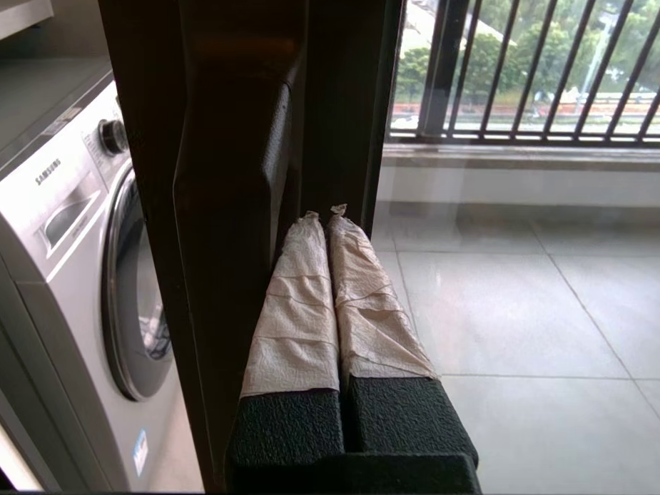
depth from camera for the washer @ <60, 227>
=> Estimated at 57.3 cm.
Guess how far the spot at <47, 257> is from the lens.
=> 54.0 cm, roughly.
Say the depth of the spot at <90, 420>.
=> 69.7 cm.
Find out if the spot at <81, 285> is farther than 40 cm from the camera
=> Yes
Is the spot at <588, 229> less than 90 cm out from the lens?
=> No
